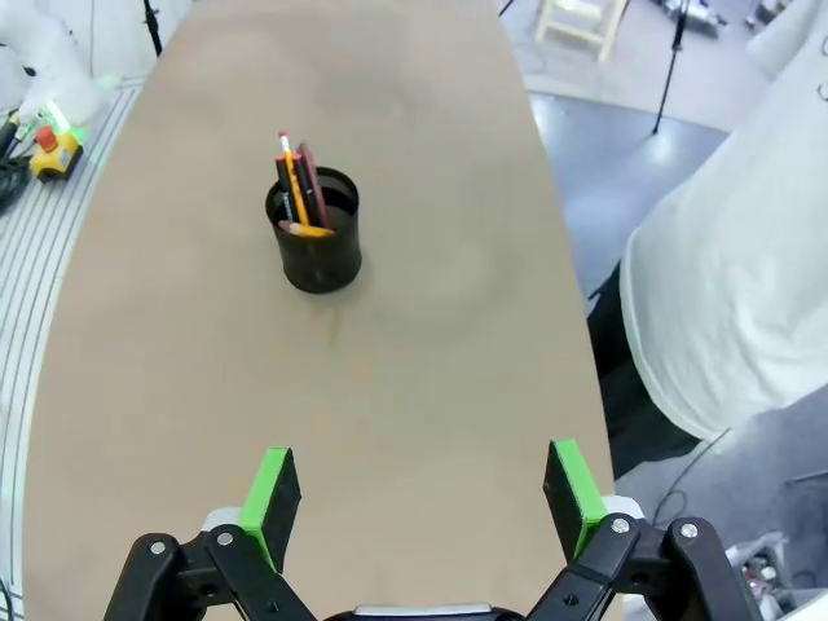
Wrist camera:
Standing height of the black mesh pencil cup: 0.094 m
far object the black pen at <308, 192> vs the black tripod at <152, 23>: the black tripod
